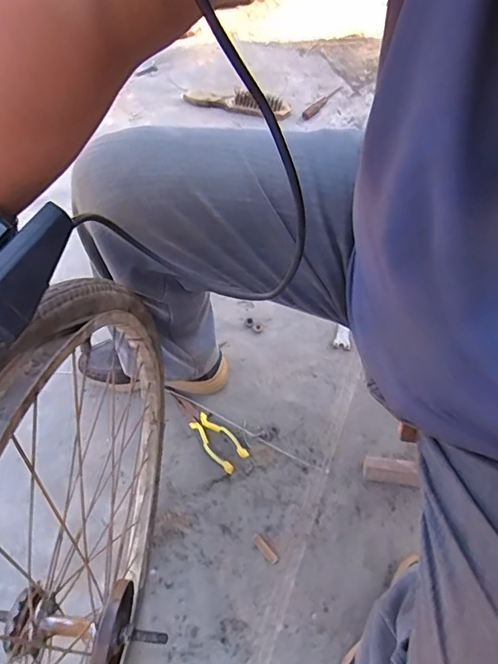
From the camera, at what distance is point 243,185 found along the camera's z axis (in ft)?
1.438

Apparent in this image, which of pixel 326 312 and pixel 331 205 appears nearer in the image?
pixel 331 205

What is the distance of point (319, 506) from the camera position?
772 mm

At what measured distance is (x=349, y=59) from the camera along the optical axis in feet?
3.814

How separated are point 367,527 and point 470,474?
42.7cm

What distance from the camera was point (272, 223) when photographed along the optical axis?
0.445 metres

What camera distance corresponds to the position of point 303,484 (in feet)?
2.592

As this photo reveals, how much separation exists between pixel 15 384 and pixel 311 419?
23.89 inches

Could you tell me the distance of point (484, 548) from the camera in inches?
13.64

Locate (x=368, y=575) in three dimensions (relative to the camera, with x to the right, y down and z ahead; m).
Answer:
(0.182, 0.372, 0.735)

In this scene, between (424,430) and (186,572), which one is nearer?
(424,430)

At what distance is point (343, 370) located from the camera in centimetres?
86.1

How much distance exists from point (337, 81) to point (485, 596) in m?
1.138

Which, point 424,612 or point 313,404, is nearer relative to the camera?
point 424,612

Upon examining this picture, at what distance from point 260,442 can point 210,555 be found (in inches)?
7.54

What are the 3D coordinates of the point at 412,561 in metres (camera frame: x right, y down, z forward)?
(0.242, 0.339, 0.710)

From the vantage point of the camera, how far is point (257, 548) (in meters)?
0.756

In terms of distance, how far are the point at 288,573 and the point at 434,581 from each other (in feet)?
1.361

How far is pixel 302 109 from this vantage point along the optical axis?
114.0 centimetres

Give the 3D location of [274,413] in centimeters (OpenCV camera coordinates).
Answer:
(4.6, 14.2, 84.2)

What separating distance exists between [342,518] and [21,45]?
743 millimetres

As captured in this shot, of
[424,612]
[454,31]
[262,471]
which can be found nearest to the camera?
[454,31]

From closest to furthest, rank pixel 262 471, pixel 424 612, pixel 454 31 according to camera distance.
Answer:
pixel 454 31, pixel 424 612, pixel 262 471
